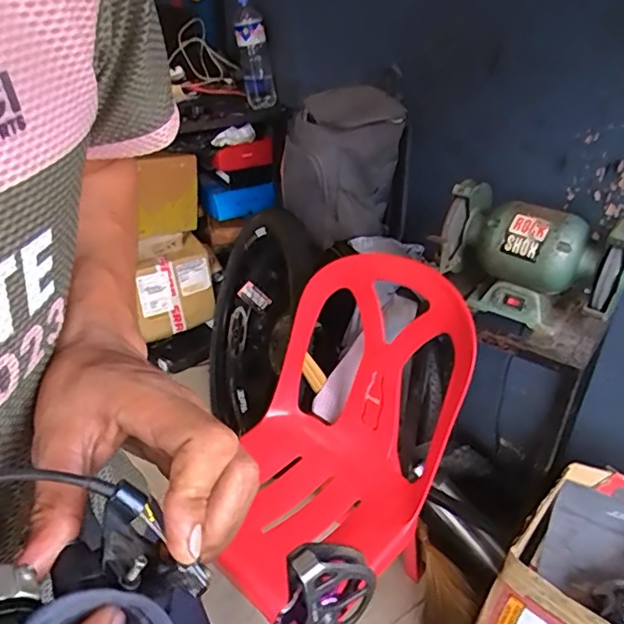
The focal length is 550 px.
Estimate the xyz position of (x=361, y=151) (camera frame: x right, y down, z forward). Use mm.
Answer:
(113, -364, 1257)

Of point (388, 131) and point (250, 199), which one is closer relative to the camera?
point (388, 131)

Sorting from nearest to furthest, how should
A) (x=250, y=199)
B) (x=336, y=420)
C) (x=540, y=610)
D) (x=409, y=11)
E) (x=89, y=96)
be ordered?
(x=89, y=96)
(x=540, y=610)
(x=336, y=420)
(x=409, y=11)
(x=250, y=199)

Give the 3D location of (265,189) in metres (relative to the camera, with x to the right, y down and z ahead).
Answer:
(-0.150, -0.397, 1.793)

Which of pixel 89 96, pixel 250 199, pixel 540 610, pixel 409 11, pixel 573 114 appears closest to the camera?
pixel 89 96

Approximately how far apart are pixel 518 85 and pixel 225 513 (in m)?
1.095

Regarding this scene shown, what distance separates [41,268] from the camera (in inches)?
10.04

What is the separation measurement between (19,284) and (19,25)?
10.4 cm

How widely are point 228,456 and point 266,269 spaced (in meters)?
1.543

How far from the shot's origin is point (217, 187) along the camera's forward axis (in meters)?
1.792

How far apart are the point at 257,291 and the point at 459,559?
0.829 m

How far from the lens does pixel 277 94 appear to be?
167.8 centimetres

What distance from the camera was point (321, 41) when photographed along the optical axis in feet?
4.890

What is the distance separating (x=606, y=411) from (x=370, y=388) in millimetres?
503

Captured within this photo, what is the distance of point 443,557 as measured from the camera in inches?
47.34

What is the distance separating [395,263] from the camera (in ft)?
3.323

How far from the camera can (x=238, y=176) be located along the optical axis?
5.705 ft

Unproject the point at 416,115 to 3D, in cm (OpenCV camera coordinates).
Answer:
(25.0, -47.0, 132.7)

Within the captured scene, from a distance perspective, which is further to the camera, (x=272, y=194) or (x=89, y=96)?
(x=272, y=194)

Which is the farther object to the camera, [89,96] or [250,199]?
[250,199]

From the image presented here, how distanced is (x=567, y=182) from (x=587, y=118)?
0.116 m

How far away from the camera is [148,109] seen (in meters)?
0.346

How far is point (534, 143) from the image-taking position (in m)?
1.067
